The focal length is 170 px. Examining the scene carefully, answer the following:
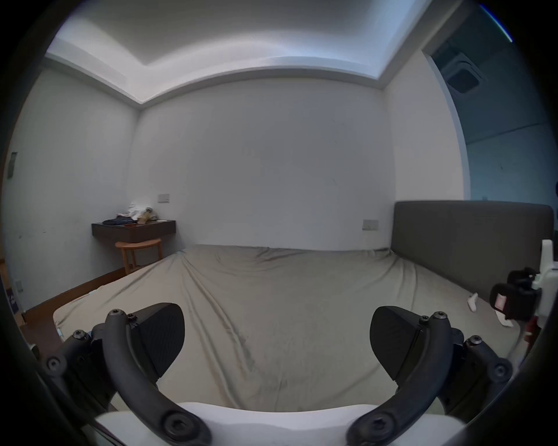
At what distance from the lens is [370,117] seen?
1332mm

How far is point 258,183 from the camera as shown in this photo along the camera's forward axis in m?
1.490

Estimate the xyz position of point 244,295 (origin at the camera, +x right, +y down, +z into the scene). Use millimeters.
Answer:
(-158, 330, 705)

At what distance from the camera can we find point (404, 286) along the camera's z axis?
2.277 ft

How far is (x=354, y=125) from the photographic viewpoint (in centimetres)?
136.1

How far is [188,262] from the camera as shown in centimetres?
106.5

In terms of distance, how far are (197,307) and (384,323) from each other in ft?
2.262

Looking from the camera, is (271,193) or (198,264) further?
(271,193)

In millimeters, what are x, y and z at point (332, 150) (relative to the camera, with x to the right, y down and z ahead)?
(501, -694, 1411)

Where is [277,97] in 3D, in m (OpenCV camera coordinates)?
(-0.012, -1.308, 1.393)

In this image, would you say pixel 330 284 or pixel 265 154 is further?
pixel 265 154

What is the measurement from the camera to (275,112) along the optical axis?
141.3cm

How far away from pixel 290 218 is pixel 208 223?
806 mm

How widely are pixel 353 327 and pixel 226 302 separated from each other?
51.0cm

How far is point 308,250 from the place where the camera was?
149.0 centimetres

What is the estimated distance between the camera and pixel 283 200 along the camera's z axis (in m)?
1.490

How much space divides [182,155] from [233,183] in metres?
0.719

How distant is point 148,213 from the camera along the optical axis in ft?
4.276

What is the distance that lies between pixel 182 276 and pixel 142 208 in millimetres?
1381

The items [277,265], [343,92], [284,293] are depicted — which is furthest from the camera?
[343,92]

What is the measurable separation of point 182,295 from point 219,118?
65.57 inches

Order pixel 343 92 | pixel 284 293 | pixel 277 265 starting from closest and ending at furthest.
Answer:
1. pixel 284 293
2. pixel 277 265
3. pixel 343 92

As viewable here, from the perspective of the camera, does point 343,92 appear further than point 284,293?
Yes
